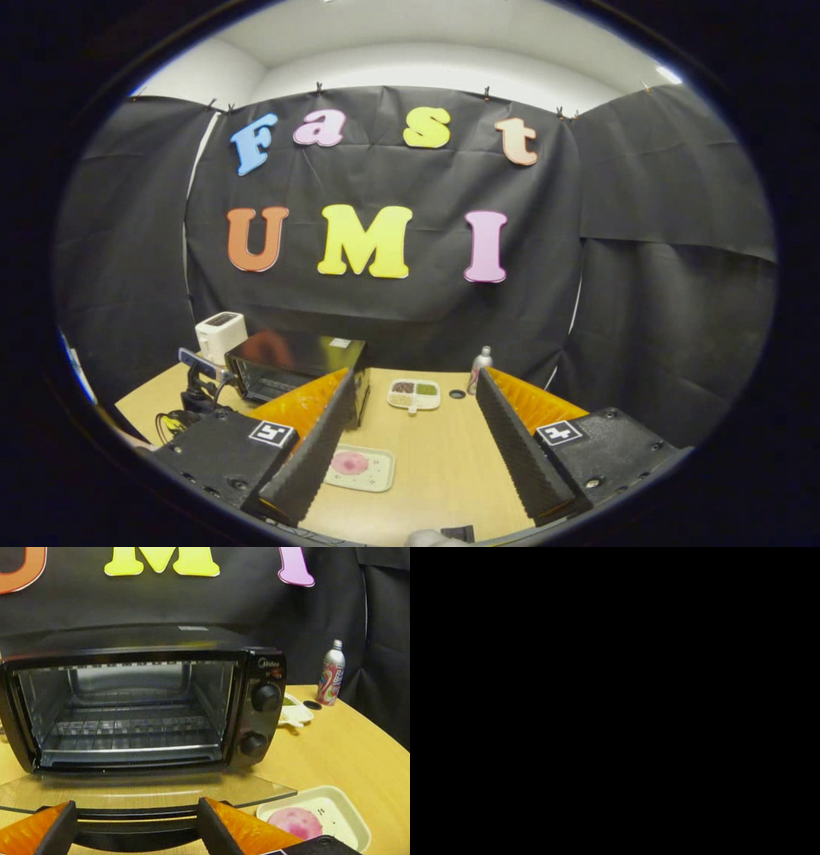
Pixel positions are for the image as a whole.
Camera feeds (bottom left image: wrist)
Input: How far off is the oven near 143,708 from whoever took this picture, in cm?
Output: 41.0 cm
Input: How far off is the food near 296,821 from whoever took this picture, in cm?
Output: 24.4 cm
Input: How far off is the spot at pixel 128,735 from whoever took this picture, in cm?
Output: 32.7 cm
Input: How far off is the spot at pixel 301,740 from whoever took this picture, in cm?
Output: 41.0 cm
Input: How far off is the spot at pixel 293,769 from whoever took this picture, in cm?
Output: 33.6 cm
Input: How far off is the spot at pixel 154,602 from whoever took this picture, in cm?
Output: 58.9 cm
